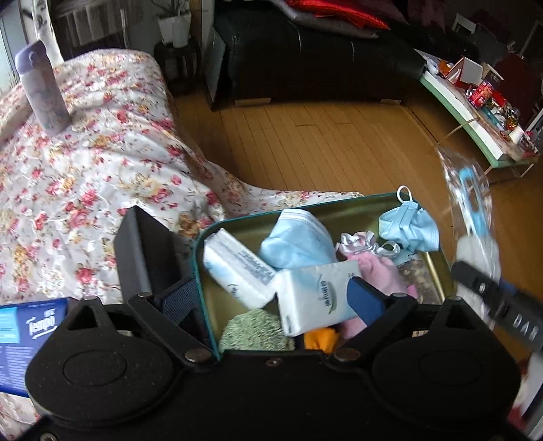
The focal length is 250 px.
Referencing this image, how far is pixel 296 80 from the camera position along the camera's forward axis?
0.89 metres

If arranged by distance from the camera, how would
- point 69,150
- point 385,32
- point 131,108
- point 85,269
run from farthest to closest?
point 385,32
point 131,108
point 69,150
point 85,269

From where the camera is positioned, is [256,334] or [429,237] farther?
[429,237]

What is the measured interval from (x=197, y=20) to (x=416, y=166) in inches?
44.06

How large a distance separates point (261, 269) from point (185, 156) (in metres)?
0.22

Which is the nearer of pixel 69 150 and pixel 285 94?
pixel 69 150

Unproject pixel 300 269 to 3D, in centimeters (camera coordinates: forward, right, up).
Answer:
(18.8, 2.0, -3.6)

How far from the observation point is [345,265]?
205 millimetres

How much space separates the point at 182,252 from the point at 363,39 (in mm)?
1046

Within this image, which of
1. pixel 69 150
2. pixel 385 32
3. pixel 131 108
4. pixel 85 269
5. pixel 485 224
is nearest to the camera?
pixel 485 224

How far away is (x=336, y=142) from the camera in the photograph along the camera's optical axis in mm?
928

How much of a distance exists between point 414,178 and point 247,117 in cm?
71.0

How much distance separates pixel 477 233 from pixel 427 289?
110mm

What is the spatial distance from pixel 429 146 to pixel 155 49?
1.31 m

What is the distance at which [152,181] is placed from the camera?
11.14 inches

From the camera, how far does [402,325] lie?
0.250 ft

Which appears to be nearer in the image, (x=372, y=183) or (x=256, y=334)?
(x=256, y=334)

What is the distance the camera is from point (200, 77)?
98.6 cm

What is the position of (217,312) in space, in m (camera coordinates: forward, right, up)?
(0.225, -0.053, -0.086)

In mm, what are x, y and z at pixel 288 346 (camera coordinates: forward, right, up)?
(184, 12, -99)

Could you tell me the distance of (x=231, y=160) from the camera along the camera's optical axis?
81.7 centimetres

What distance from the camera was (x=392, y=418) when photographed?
0.04 meters

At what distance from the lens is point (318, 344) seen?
0.19 metres
